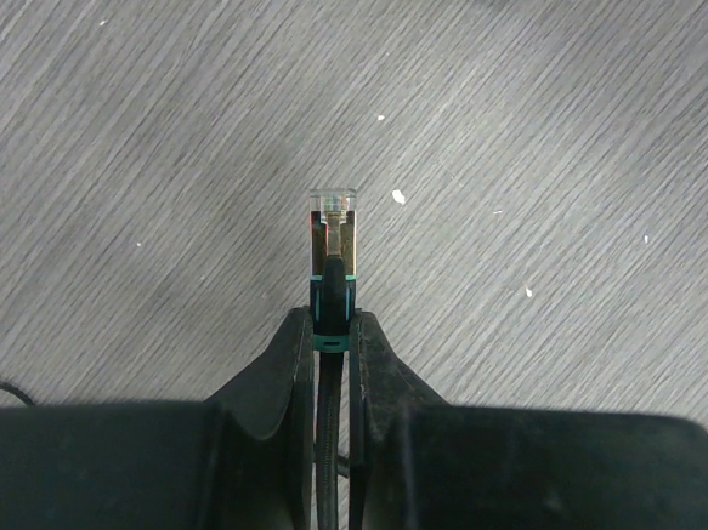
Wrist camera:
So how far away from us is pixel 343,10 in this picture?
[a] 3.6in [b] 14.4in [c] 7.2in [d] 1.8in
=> c
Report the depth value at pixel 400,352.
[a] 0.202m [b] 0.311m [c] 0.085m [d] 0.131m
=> a
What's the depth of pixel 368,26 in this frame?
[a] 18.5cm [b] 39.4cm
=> a
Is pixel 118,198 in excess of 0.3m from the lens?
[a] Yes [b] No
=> b
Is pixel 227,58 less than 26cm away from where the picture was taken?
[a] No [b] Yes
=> b
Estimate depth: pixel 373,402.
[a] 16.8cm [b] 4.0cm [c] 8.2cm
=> c
